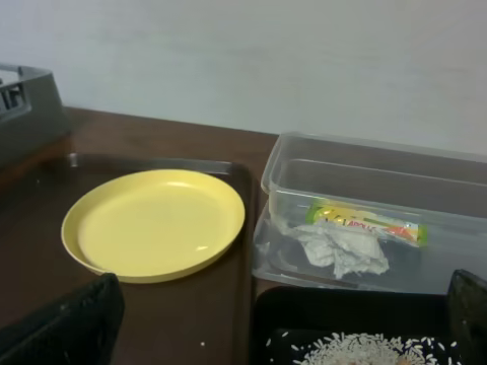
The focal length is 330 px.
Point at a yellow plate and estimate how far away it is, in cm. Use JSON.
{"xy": [153, 224], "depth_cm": 36.9}
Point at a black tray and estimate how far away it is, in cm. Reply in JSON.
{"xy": [185, 327], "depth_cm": 26.5}
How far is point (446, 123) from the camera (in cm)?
55.5
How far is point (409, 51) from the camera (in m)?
0.511
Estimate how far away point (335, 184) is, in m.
0.375
